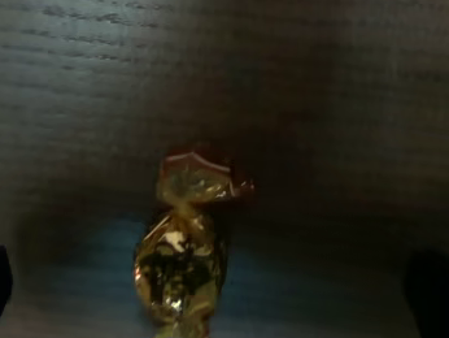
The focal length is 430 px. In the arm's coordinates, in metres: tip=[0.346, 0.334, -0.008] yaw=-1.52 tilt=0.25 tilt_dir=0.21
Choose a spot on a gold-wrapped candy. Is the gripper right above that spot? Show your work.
Gold-wrapped candy: pixel (186, 246)
Where the gripper would land: (213, 247)
Offset right in the image ≈ -0.006 m
Offset up in the image ≈ 0.006 m
Image right, in the arm's axes = (cos(yaw), sin(yaw)) = (cos(-1.52), sin(-1.52)) = (0.051, -0.999)
Image up, in the arm's axes = (-sin(yaw), cos(yaw)) = (0.999, 0.051)
Move = offset right × image right + offset up × image up = -0.006 × (0.051, -0.999) + 0.006 × (0.999, 0.051) = (0.006, 0.006) m
Goal = tip + move = (0.346, 0.334) + (0.006, 0.006) = (0.352, 0.340) m
Distance to move = √(0.006² + 0.006²) = 0.008 m
Lined up (within 0.02 m)? 0.008 < 0.02, so yes
